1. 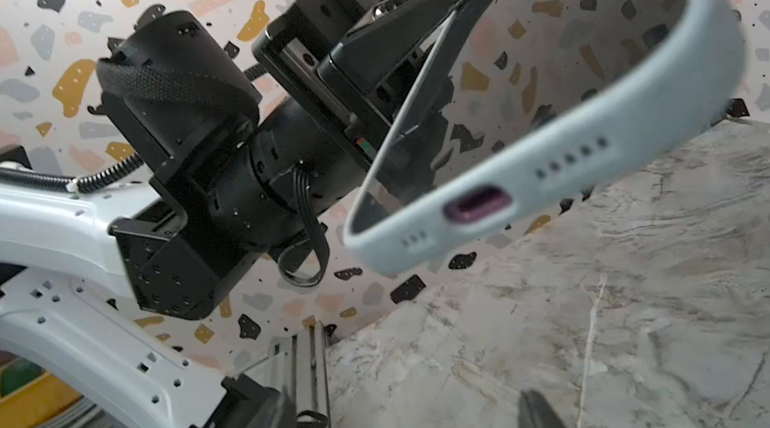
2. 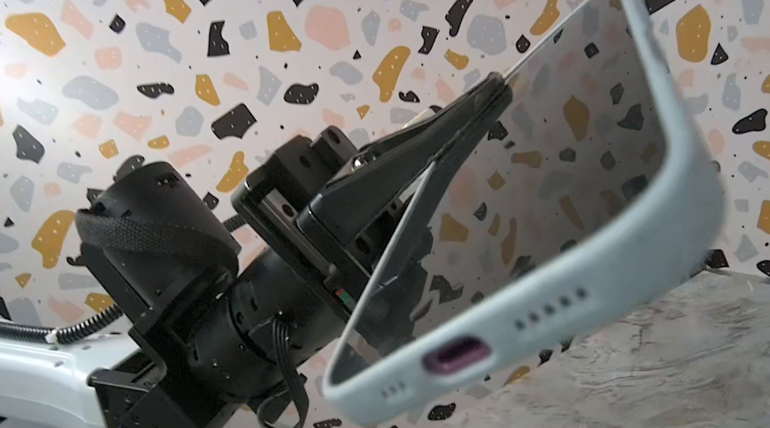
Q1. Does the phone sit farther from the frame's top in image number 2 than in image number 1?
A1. yes

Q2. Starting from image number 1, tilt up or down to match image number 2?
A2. up

